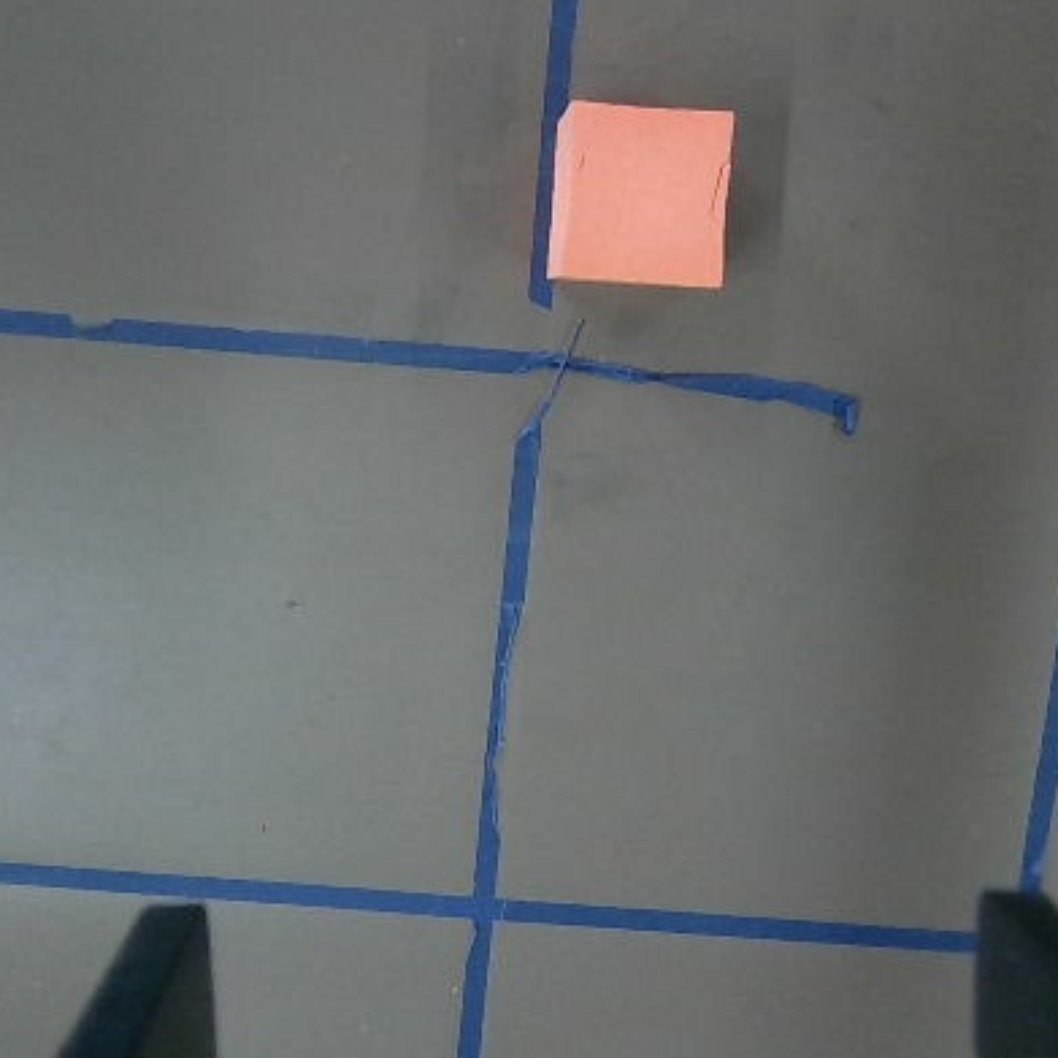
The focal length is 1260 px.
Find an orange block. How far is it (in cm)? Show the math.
Pixel: (639, 171)
Opposite edges: (635, 281), (646, 108)
Size in the image = sqrt((646 - 635)^2 + (281 - 108)^2) = 173 px
Physical size: about 6.0 cm
Depth = focal length * physical size / size in the image = 1260 * 6.0 / 173 = 43.7 cm
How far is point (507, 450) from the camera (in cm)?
51.3
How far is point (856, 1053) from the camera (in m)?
0.551
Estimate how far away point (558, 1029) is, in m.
0.547
